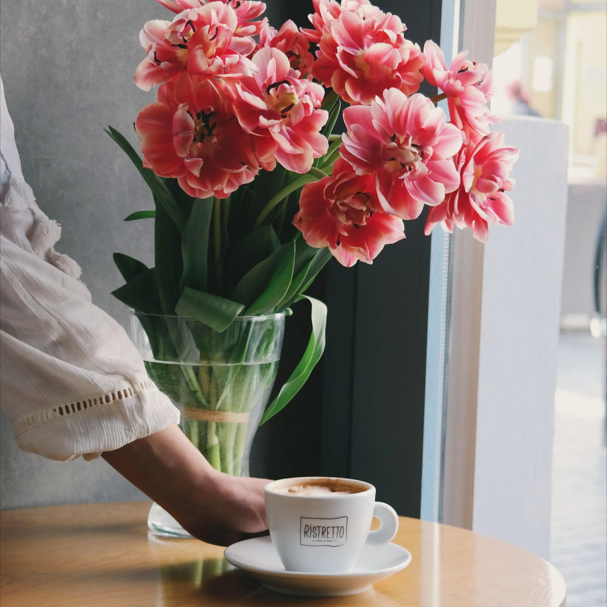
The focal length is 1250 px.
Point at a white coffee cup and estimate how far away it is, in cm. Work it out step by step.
Pixel: (325, 524)
Opposite edges: (268, 522), (397, 526)
Span in the image = √((397 - 268)² + (526 - 522)²) = 129 px
True span ≈ 11.1 cm
Distance = focal length × true span / span in the image = 1250 × 11.1 / 129 = 107.6 cm
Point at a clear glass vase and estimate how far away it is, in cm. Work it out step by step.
Pixel: (212, 385)
Opposite edges: (188, 536), (214, 331)
Span in the image = √((214 - 188)² + (536 - 331)²) = 207 px
True span ≈ 20.3 cm
Distance = focal length × true span / span in the image = 1250 × 20.3 / 207 = 122.6 cm
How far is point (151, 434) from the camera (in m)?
1.116
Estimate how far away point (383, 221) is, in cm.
110.0
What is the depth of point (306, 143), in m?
1.072
